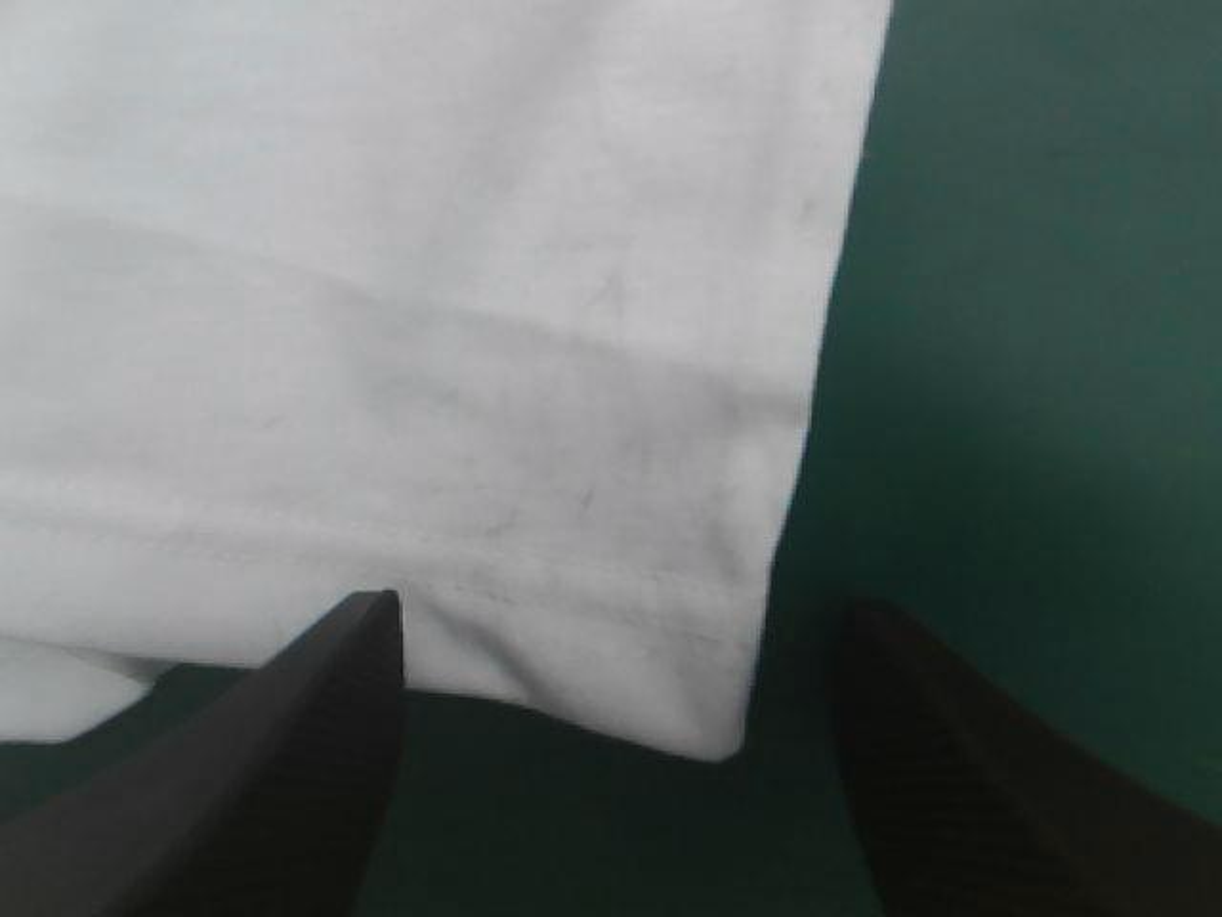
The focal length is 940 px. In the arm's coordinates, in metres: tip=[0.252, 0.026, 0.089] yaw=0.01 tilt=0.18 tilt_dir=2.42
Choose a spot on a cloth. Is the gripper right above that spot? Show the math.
Cloth: pixel (426, 300)
Where the gripper would land: (624, 643)
Error right in the image: about -0.028 m
Error up in the image: about 0.044 m
Image right, in the arm's axes = (cos(yaw), sin(yaw)) = (cos(0.01), sin(0.01)) = (1.000, 0.010)
Image up, in the arm's axes = (-sin(yaw), cos(yaw)) = (-0.010, 1.000)
Move = error right * image right + error up * image up = -0.028 * (1.000, 0.010) + 0.044 * (-0.010, 1.000) = (-0.028, 0.044) m
Goal = tip + move = (0.252, 0.026) + (-0.028, 0.044) = (0.224, 0.070) m
Length of the move = sqrt((-0.028)^2 + 0.044^2) = 0.052 m
Lined up (within 0.02 m)? 0.052 >= 0.02, so no
